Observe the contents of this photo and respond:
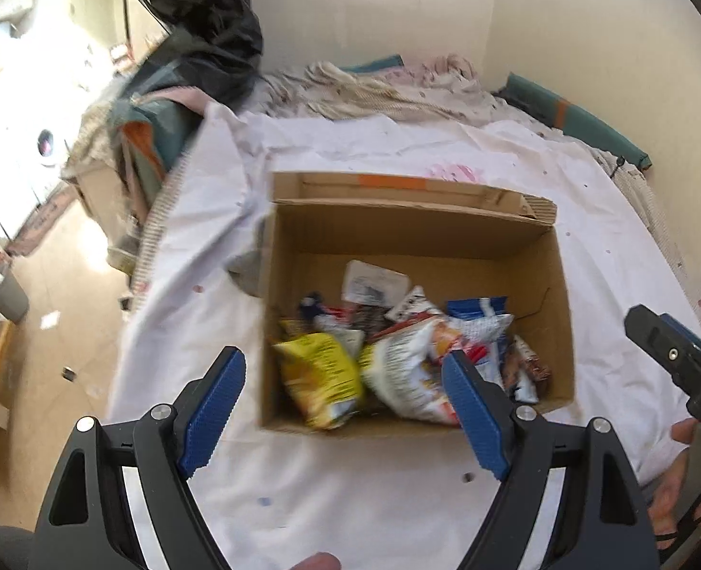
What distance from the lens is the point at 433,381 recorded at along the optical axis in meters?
0.219

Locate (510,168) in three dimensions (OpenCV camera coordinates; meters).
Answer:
(0.394, -0.280, 0.603)

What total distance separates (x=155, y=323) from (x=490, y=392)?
14.16 inches

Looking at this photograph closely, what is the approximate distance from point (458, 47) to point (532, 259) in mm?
1743

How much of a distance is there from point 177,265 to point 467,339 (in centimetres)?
36.4

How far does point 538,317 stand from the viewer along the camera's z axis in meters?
0.278

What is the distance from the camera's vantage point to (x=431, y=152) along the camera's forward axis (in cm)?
64.7

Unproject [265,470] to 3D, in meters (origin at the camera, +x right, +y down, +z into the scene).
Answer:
(-0.078, 0.175, 0.229)

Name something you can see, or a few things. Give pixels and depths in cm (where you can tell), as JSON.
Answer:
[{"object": "blue pack", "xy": [480, 312]}, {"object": "yellow bag", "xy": [322, 374], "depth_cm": 21.6}, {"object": "white rice-cake pack", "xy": [403, 364], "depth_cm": 20.5}, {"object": "open cardboard box", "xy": [556, 274], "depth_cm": 24.8}]

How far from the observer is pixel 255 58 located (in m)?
0.649

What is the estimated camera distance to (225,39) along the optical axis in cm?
57.5

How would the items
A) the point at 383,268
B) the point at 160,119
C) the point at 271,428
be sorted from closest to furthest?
1. the point at 271,428
2. the point at 383,268
3. the point at 160,119

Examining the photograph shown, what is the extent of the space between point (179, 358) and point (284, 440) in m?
0.157

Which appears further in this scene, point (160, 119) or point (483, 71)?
point (483, 71)

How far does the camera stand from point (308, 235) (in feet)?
0.960

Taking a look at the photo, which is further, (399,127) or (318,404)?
(399,127)

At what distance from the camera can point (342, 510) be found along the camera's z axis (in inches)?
8.36

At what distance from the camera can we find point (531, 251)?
293 mm
